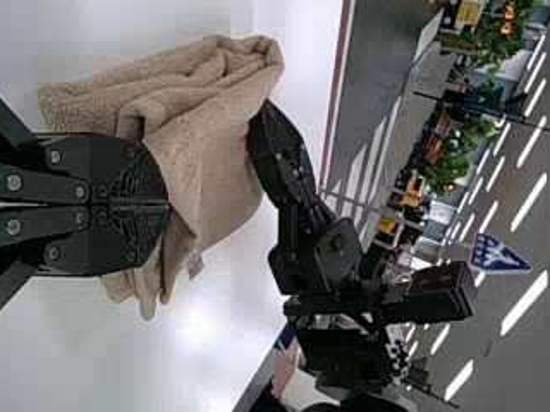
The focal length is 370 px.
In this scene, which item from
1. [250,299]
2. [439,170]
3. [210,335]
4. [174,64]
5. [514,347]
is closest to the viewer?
[174,64]

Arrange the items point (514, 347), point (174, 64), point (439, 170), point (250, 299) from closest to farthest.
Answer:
point (174, 64), point (250, 299), point (514, 347), point (439, 170)

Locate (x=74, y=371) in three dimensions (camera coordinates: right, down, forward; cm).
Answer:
(-15.8, 13.1, 29.9)

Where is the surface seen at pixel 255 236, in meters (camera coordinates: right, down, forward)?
(-0.028, 0.043, 0.531)

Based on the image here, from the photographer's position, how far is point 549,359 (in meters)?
3.713

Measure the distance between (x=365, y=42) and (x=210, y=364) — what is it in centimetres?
338.1

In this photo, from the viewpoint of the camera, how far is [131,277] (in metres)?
0.273

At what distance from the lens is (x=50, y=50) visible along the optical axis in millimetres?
195

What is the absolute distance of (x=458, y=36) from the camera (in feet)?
23.520

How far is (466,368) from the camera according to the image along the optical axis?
5.737m

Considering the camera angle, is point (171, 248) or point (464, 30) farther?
point (464, 30)

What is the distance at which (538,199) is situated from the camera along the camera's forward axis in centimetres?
554.6

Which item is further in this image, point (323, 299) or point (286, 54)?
point (286, 54)

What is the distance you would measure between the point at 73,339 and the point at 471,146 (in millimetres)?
10769

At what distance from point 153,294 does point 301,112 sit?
332mm

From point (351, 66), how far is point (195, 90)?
328.7cm

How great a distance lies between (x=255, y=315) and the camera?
663mm

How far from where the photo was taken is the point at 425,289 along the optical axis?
29.6cm

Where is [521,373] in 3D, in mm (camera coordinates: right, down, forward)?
(2877, 1960, 4179)

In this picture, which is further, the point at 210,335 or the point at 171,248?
the point at 210,335

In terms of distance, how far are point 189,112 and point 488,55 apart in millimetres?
8769

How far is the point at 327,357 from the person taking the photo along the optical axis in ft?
1.222

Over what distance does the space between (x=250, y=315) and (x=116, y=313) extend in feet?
1.132
